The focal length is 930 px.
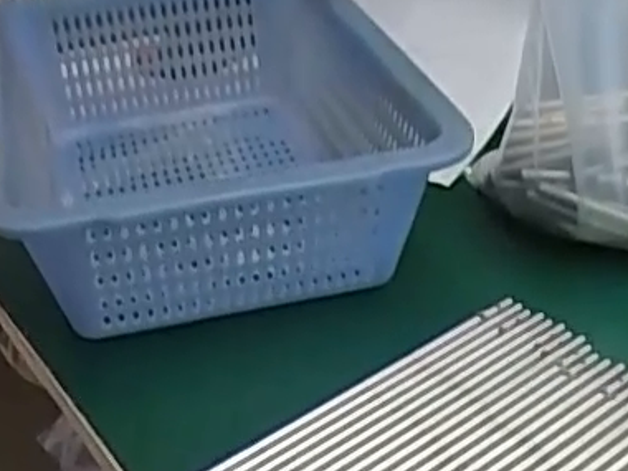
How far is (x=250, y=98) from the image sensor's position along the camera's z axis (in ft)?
2.19

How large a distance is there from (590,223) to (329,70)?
186 millimetres

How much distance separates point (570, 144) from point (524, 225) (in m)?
0.05

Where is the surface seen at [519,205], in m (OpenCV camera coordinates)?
(0.115, -0.016, 0.532)

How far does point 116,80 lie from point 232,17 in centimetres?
9.3

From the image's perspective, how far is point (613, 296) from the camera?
0.52 metres

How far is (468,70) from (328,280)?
35.3cm

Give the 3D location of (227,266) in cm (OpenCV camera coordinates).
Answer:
(-4.2, 1.5, 44.1)

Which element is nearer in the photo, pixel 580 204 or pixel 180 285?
pixel 180 285

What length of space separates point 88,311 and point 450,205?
242mm

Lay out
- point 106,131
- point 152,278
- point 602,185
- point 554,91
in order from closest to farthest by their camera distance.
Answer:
1. point 152,278
2. point 602,185
3. point 554,91
4. point 106,131

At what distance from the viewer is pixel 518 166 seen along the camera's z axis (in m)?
0.52

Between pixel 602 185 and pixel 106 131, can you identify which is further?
pixel 106 131

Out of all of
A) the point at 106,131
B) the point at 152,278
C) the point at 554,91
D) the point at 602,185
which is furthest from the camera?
the point at 106,131

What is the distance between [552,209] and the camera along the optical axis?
51.0cm

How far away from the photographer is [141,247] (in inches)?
16.38

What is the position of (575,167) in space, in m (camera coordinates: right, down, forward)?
(0.138, -0.036, 0.506)

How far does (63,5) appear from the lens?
0.63 metres

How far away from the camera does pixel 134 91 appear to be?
666 mm

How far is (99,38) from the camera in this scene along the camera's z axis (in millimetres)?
642

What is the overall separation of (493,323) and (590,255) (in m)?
0.10

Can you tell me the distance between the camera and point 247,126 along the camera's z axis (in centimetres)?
65.4

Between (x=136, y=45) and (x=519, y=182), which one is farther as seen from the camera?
(x=136, y=45)
